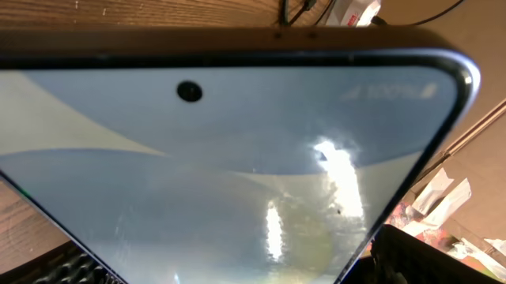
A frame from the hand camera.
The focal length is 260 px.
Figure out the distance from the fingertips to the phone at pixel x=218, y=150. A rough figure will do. The gap is 6 centimetres.
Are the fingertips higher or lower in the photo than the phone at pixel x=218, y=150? The fingertips are lower in the photo.
